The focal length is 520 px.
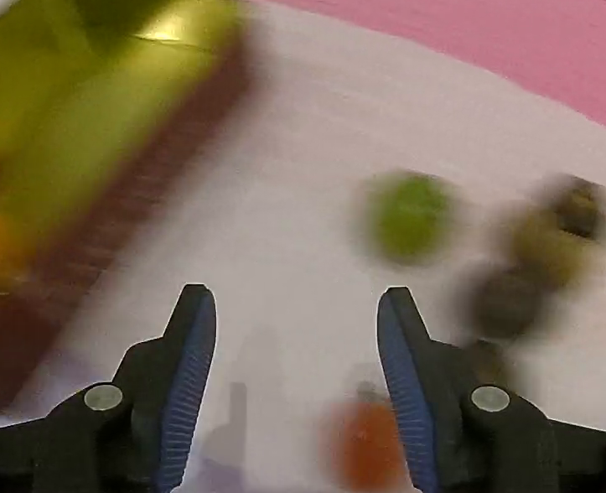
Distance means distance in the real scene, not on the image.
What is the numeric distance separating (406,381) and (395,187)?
0.124 m

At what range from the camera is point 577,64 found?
0.930ft

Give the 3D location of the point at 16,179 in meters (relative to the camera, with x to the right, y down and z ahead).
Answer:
(-0.160, -0.033, 0.256)

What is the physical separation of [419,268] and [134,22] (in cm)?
23.8

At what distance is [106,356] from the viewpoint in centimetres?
20.6

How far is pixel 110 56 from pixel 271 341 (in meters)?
0.218

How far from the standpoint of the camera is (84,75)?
29.5 cm

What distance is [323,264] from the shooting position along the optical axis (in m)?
0.225

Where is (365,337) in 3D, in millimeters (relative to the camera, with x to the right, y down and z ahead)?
(25, 37, 207)

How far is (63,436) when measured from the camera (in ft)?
0.228

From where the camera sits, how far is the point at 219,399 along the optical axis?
196 millimetres

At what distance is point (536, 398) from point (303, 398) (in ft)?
0.307

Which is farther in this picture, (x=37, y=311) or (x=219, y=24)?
(x=219, y=24)

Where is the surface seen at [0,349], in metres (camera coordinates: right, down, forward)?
(-0.115, 0.044, 0.173)

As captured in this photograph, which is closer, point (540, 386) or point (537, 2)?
point (540, 386)

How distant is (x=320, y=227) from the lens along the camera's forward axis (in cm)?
23.5

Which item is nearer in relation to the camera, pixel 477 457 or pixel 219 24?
pixel 477 457

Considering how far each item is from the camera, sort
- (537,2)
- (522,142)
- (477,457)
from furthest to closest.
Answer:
1. (537,2)
2. (522,142)
3. (477,457)

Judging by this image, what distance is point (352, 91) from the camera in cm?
27.8

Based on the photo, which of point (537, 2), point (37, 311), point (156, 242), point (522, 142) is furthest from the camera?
point (537, 2)

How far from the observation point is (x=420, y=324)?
0.103 m

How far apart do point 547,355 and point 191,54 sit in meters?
0.257

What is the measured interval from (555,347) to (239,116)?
19.6cm
